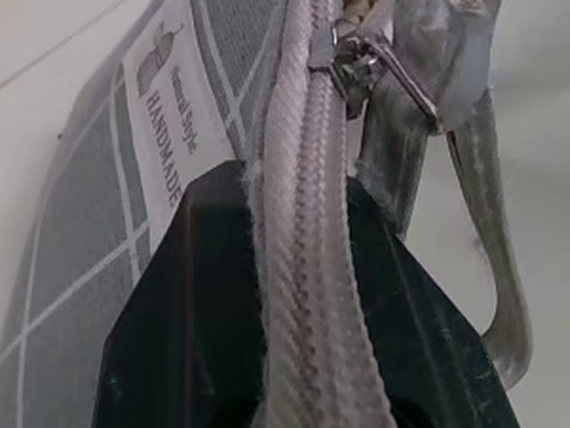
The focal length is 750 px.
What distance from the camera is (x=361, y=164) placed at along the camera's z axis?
8.8 cm

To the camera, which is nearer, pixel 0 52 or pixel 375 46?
pixel 375 46

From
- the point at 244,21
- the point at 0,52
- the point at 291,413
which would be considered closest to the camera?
the point at 291,413

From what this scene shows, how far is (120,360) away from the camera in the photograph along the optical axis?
6.8 centimetres

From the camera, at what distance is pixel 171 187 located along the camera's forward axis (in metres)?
0.118

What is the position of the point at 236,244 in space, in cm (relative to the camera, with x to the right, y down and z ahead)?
(-0.5, 0.3, 7.5)

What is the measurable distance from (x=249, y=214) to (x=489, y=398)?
1.11 inches

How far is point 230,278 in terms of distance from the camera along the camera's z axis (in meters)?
0.072

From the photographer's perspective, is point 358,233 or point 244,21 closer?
point 358,233

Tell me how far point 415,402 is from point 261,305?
16 millimetres

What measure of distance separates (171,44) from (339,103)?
6.3cm

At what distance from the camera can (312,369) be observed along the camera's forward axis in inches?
2.48

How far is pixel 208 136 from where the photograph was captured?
114 mm

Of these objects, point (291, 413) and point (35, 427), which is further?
point (35, 427)

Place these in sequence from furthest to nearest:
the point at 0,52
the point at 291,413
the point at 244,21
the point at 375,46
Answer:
the point at 0,52 > the point at 244,21 > the point at 375,46 > the point at 291,413

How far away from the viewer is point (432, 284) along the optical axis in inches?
2.87

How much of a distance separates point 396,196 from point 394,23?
0.020 meters

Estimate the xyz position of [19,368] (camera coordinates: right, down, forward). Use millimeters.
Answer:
(-51, 30, 143)

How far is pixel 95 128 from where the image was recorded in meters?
0.153

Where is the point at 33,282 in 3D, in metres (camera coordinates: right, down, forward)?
(-0.052, 0.014, 0.153)

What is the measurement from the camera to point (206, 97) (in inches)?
4.68
